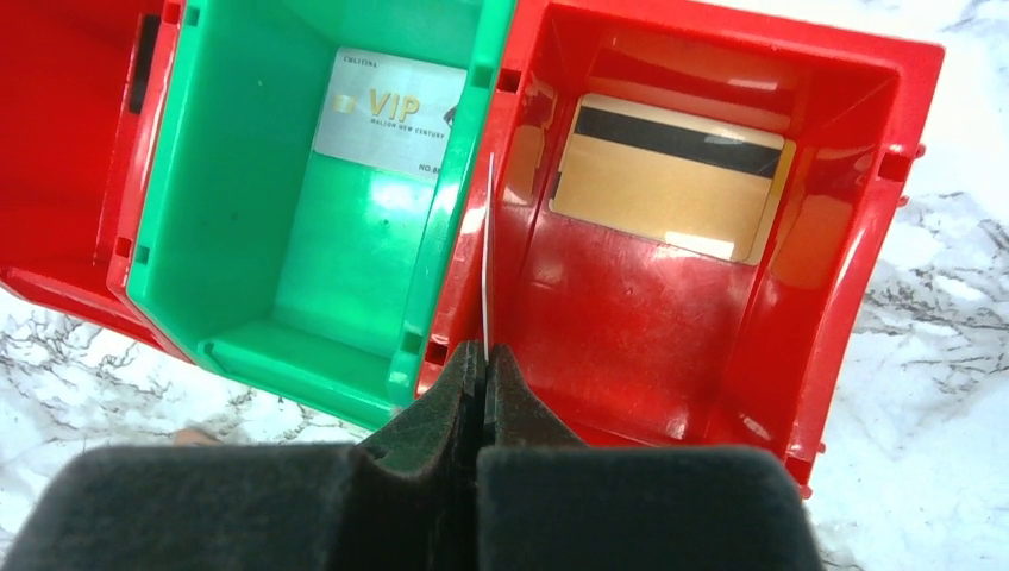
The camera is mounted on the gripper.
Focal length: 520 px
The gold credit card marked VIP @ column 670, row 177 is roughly 5.5 cm across.
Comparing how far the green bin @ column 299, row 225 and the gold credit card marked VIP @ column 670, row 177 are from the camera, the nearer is the gold credit card marked VIP.
